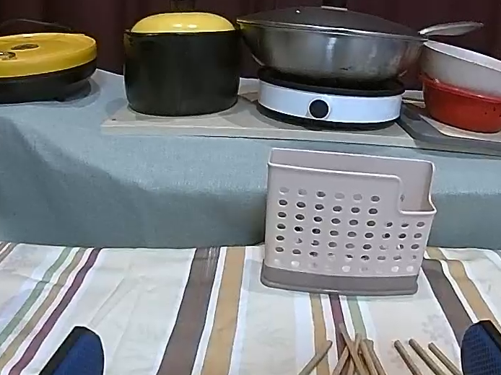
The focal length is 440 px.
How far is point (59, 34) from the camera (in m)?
0.835
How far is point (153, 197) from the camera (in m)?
0.624
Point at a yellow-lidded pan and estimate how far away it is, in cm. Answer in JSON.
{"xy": [26, 70], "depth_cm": 63.8}
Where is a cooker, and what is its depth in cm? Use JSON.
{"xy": [333, 63], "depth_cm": 63.4}
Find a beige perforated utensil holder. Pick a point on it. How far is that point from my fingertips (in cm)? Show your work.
Where the fingertips would meet: at (279, 323), depth ≈ 13.1 cm
Beige perforated utensil holder: at (349, 221), depth ≈ 46.9 cm
Forward = object depth - fingertip depth = 46.9 - 13.1 = 33.8 cm
Right of the fingertips ≈ 7.4 cm
Down from the fingertips ≈ -2.0 cm
Total distance = √(forward² + right² + down²) = √(33.8² + 7.4² + (-2.0)²) = 34.7 cm
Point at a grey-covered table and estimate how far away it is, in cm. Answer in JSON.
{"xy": [58, 164], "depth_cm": 61.4}
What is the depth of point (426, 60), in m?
0.735
